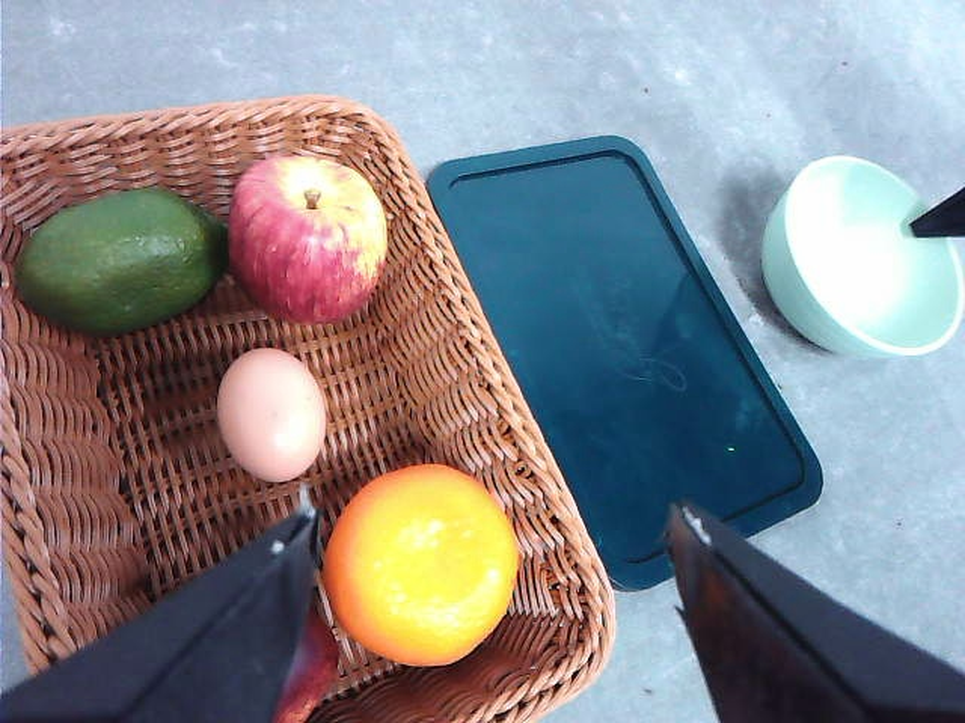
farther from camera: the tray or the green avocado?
the tray
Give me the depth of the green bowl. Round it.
roughly 50 centimeters
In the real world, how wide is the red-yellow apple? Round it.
roughly 7 centimeters
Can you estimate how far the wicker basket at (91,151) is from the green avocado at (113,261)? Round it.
roughly 6 centimeters
